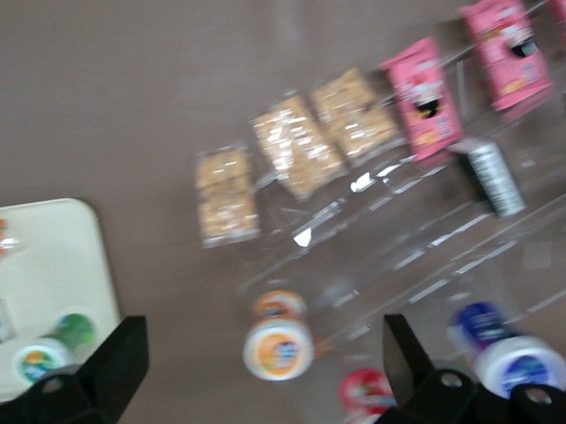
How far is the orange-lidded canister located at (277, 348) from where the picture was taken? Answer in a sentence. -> It's roughly 36.3 cm from the lens.
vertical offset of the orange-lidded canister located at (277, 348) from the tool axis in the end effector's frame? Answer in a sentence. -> It's 12.5 cm down.
